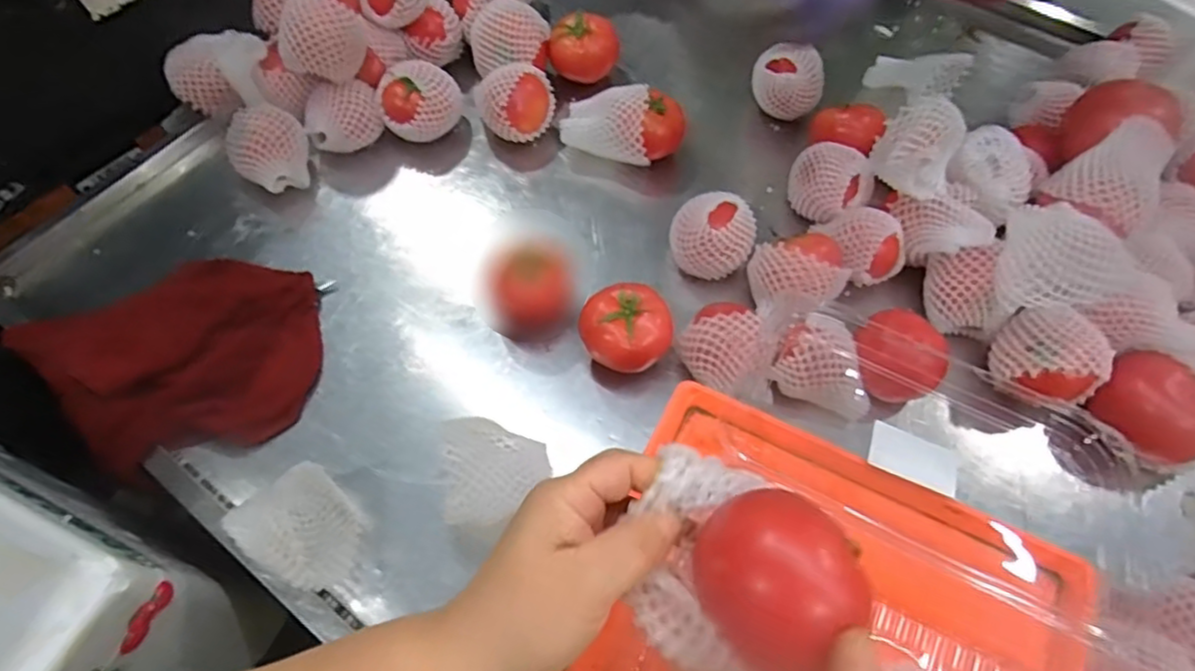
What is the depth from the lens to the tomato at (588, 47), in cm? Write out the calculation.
Opposite edges: (583, 10), (583, 84)
Real span across the line of sight ≈ 9.3 cm
Apparent span = 84 − 10 = 74 px
Focal length ≈ 630 px
Distance = focal length × real span ÷ apparent span = 630 × 9.3 ÷ 74 = 79.2 cm
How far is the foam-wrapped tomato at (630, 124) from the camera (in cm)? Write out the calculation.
Opposite edges: (568, 106), (684, 136)
Real span across the line of sight ≈ 13.8 cm
Apparent span = √((684 − 568)² + (136 − 106)²) = 120 px
Distance = focal length × real span ÷ apparent span = 630 × 13.8 ÷ 120 = 72.5 cm
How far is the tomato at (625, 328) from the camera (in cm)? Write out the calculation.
Opposite edges: (577, 327), (673, 327)
Real span across the line of sight ≈ 9.2 cm
Apparent span = 673 − 577 = 96 px
Distance = focal length × real span ÷ apparent span = 630 × 9.2 ÷ 96 = 60.4 cm
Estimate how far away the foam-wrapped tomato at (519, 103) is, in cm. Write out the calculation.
Opposite edges: (473, 100), (556, 100)
Real span across the line of sight ≈ 9.7 cm
Apparent span = 556 − 473 = 83 px
Distance = focal length × real span ÷ apparent span = 630 × 9.7 ÷ 83 = 73.6 cm
